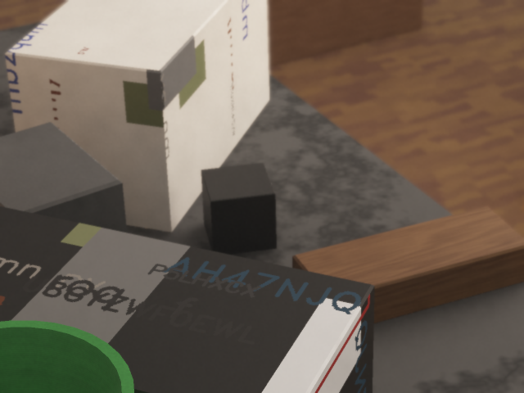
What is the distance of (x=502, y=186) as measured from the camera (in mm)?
2305

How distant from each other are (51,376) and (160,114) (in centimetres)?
19.3

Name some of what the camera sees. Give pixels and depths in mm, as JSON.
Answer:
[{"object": "block", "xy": [239, 209], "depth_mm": 524}]

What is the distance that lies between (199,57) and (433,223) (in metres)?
0.12

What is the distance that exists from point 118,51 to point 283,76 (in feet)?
7.21

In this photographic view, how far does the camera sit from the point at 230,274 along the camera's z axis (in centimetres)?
38.9

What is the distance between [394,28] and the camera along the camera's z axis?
286.6 centimetres

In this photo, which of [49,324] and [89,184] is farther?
[89,184]

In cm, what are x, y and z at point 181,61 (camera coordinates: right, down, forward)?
(-3.3, -5.4, 53.1)

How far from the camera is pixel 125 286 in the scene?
38.5 centimetres

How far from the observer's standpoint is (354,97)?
2.62 metres

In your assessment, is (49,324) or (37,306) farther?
(37,306)

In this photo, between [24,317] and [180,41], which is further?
[180,41]

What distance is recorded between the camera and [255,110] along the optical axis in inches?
24.97

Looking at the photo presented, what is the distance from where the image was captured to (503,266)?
0.50 meters

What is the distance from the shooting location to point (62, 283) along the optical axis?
38.7 cm

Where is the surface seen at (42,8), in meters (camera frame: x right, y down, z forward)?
(-0.511, -0.438, 3.065)

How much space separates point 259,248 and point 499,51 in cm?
234.0
